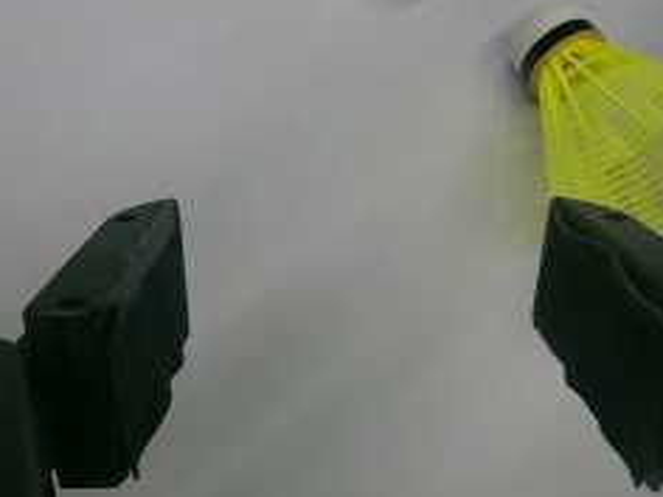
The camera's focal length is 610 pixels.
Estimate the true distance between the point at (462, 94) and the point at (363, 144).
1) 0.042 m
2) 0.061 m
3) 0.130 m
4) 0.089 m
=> 1
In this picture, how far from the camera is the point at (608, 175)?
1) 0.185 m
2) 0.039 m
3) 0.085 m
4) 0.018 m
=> 1
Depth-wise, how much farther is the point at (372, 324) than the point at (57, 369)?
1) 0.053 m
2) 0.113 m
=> 2
